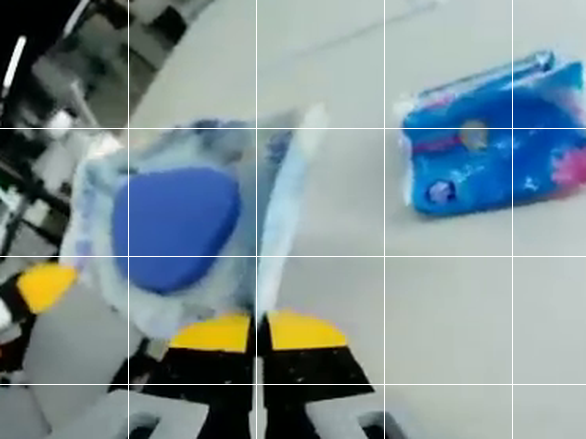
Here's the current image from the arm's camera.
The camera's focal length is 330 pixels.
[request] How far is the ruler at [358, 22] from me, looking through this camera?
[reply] Its depth is about 0.342m.
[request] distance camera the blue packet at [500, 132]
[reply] I'd say 0.174m.
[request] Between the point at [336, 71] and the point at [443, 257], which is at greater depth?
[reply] I think the point at [336, 71].
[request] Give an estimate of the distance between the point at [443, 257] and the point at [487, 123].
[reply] Around 0.086m.
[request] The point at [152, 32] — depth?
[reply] Around 3.413m.
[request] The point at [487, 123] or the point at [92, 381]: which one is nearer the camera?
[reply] That's the point at [487, 123].
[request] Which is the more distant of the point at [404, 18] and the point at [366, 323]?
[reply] The point at [404, 18] is the more distant one.
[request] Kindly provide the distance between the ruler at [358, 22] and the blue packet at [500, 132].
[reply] It comes to 0.252m.
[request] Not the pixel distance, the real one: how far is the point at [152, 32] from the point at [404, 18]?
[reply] It comes to 4.200m.
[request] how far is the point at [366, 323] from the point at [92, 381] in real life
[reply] ~0.332m
